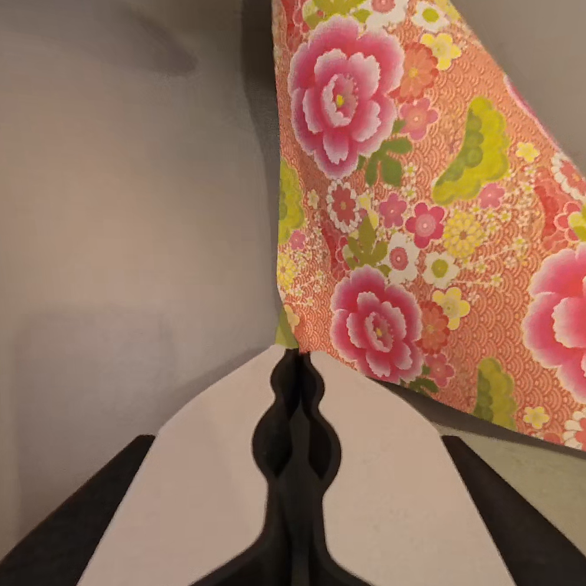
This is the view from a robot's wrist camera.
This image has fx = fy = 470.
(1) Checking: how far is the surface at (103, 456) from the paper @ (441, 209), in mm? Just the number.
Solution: 119
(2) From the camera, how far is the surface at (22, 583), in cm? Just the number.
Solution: 5.9
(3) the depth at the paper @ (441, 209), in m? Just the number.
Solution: 0.115
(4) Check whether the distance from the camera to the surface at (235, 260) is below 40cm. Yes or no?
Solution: yes
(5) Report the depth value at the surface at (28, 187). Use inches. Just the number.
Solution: 6.6
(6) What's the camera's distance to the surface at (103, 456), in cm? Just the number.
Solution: 14.1
